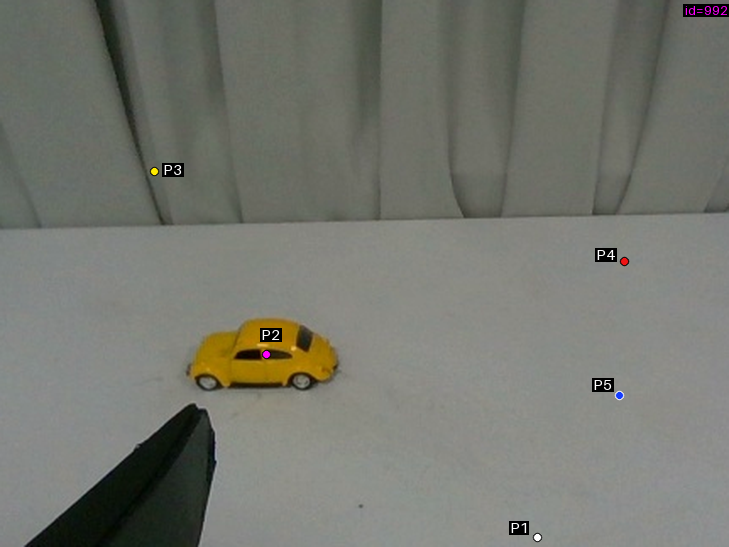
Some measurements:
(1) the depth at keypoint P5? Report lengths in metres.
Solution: around 0.478 m
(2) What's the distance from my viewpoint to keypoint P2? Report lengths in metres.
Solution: around 0.467 m
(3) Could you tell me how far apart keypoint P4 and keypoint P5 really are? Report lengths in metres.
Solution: around 0.173 m
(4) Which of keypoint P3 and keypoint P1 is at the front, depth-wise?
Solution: keypoint P1
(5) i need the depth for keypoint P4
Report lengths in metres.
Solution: around 0.608 m
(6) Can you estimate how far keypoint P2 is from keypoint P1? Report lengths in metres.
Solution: around 0.209 m
